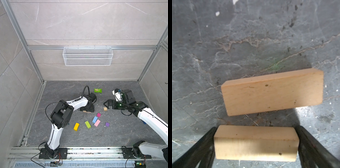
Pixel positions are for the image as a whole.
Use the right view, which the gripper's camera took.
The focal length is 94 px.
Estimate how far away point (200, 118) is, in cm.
9.4
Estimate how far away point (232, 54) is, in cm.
7.8
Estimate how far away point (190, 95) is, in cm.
8.8
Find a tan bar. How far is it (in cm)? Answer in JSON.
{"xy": [255, 145], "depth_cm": 8.0}
